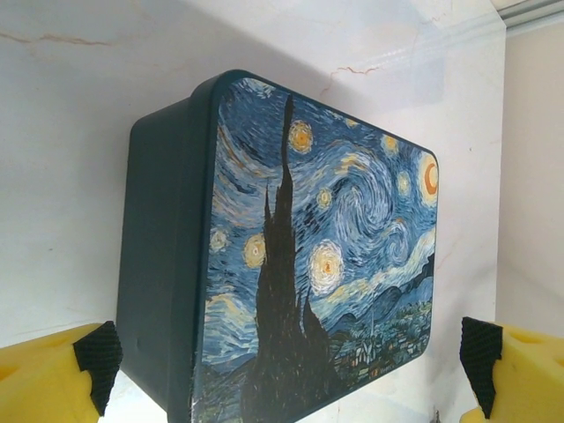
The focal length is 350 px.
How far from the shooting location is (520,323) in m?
0.599

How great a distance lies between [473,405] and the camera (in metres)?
0.530

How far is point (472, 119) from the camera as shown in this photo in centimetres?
49.1

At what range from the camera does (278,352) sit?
5.06 inches

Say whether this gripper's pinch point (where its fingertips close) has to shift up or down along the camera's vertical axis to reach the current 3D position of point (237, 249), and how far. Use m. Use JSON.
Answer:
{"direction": "up", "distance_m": 0.022}

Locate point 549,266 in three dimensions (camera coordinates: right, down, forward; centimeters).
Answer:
(44.9, 9.3, 57.6)

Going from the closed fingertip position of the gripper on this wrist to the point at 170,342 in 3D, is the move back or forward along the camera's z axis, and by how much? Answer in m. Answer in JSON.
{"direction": "forward", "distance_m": 0.021}

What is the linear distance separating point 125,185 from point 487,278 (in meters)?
0.584

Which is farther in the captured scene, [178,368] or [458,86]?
[458,86]

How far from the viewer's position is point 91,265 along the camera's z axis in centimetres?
15.1

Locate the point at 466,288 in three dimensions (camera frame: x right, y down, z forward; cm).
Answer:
(26.1, 11.0, 48.8)

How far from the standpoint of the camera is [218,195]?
0.108m

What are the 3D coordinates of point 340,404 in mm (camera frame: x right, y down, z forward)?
(48, 159, 284)

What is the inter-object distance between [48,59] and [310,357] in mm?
160

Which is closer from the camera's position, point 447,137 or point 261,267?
point 261,267

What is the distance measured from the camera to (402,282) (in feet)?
0.629

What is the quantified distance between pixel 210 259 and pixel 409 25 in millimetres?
352

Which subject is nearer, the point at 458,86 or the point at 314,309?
the point at 314,309

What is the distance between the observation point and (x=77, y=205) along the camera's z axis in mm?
146

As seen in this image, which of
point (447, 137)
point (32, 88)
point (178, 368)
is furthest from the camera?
point (447, 137)

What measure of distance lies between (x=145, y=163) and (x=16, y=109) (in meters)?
0.050

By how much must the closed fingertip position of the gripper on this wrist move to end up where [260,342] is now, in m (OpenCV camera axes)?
(-0.009, 0.012, 0.029)

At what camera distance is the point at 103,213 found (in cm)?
15.4

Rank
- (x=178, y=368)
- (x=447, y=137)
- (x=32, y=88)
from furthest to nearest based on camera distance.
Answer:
1. (x=447, y=137)
2. (x=32, y=88)
3. (x=178, y=368)

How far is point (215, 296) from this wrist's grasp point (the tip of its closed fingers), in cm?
2.9

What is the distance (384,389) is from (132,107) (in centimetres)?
32.9

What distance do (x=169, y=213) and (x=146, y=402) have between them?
108mm
